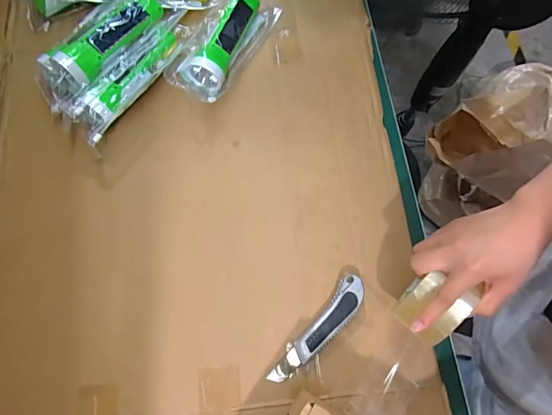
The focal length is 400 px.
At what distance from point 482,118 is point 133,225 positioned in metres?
1.035

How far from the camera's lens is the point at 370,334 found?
0.497 meters

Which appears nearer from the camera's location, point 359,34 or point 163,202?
point 163,202

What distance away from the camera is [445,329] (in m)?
0.399

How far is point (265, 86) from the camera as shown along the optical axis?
57.9cm

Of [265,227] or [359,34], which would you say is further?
[359,34]

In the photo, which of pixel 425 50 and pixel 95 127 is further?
pixel 425 50

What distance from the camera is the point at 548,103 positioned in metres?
1.286

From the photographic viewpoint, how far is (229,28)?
22.30 inches

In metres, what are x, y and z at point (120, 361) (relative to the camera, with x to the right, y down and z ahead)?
(-0.190, 0.187, 0.490)

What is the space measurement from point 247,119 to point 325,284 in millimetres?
255

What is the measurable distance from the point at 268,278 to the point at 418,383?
0.711 feet

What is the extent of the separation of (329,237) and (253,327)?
5.96 inches

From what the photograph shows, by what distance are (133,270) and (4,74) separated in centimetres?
37.0

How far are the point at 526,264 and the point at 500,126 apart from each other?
94.2cm

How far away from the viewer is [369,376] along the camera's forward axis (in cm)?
48.2

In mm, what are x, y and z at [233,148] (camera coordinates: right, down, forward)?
(-61, -84, 560)

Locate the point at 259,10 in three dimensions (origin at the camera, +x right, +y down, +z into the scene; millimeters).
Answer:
(-27, -310, 613)

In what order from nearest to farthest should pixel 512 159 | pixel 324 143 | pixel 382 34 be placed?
pixel 324 143, pixel 512 159, pixel 382 34

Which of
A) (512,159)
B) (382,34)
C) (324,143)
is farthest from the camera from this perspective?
(382,34)

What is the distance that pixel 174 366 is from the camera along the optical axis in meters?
0.487

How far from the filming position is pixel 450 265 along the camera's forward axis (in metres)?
0.383

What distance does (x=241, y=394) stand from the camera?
47.5 centimetres
